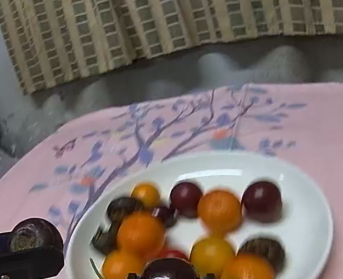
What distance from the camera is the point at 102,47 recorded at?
1.01 m

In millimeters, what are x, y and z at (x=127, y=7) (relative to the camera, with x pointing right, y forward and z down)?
(-145, 928, -460)

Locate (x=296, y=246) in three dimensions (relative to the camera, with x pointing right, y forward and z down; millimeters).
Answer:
(112, 231, 91)

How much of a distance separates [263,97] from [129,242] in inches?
17.70

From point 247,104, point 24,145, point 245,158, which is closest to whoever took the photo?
point 245,158

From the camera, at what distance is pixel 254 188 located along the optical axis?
271 mm

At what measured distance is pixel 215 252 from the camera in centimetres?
21.4

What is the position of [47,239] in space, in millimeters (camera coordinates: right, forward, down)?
(-74, 155, 56)

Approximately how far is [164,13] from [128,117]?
18.29 inches

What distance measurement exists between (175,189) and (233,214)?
7.1 centimetres

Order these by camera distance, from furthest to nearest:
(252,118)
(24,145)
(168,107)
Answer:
(24,145) → (168,107) → (252,118)

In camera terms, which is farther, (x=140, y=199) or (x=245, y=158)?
(x=245, y=158)

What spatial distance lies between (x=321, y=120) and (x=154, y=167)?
0.30 metres

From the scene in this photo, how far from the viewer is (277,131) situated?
45.2cm

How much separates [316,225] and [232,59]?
0.92 meters

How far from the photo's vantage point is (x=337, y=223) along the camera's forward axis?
245mm

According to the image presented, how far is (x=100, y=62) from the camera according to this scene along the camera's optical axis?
3.477 ft

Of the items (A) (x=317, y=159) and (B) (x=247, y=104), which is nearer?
(A) (x=317, y=159)

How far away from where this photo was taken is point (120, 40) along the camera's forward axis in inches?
38.01

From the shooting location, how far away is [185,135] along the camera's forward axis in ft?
1.66

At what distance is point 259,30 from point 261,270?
0.94 metres

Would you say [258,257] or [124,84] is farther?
[124,84]

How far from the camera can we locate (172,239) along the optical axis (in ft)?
0.94
